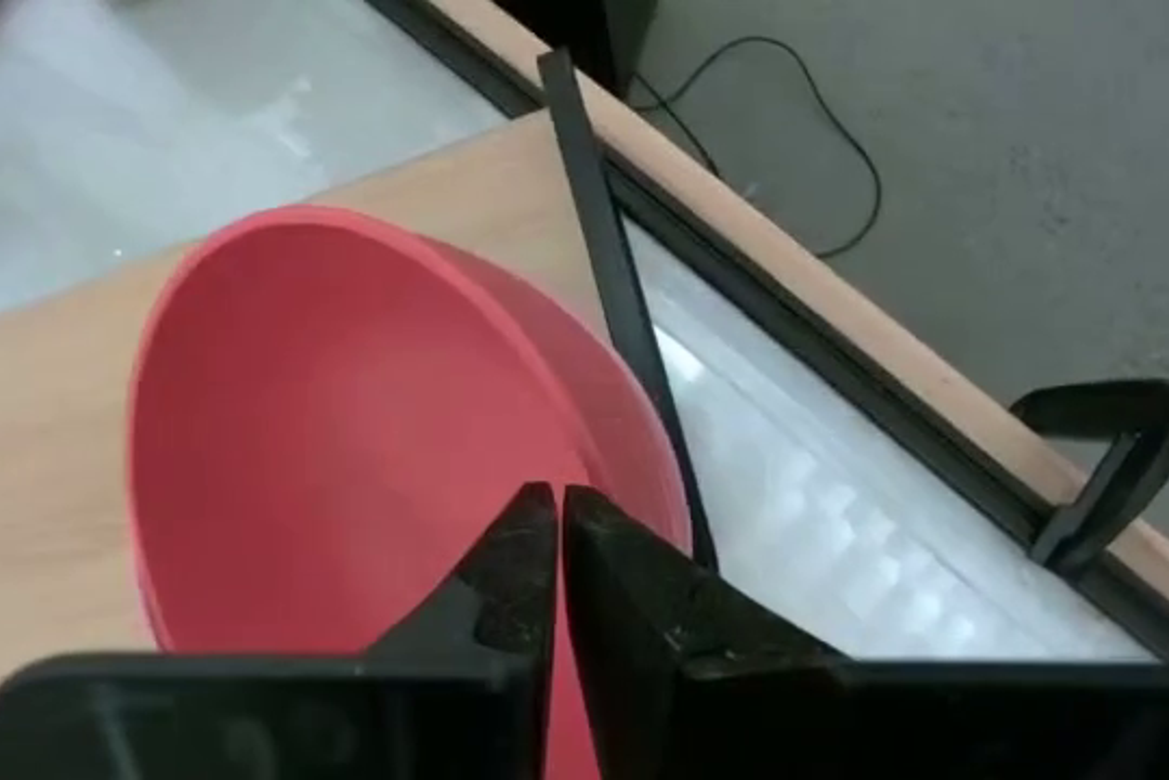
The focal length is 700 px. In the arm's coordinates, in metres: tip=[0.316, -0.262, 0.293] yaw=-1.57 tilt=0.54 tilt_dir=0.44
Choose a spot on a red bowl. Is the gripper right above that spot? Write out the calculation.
Red bowl: pixel (371, 386)
Going straight down, the gripper lands at: (640, 490)
Offset right in the picture ≈ -0.055 m
Offset up in the picture ≈ 0.028 m
Picture right, in the arm's axes = (cos(yaw), sin(yaw)) = (cos(-1.57), sin(-1.57)) = (0.001, -1.000)
Picture up, in the arm's axes = (-sin(yaw), cos(yaw)) = (1.000, 0.001)
Move = offset right × picture right + offset up × picture up = -0.055 × (0.001, -1.000) + 0.028 × (1.000, 0.001) = (0.028, 0.055) m
Goal = tip + move = (0.316, -0.262) + (0.028, 0.055) = (0.344, -0.207) m
Length of the move = √(0.028² + 0.055²) = 0.062 m
Lined up (within 0.02 m)? 0.062 ≥ 0.02, so no
